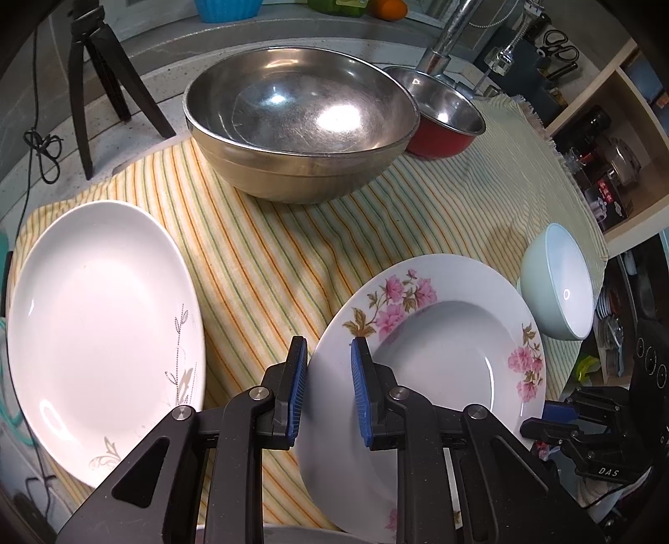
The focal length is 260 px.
Between the point at (295, 256) and the large steel bowl at (301, 112), what's the distance? (Unit: metres)
0.106 m
From where this photo was taken, how far away is the point at (297, 84)? (Unit: metres)
0.150 m
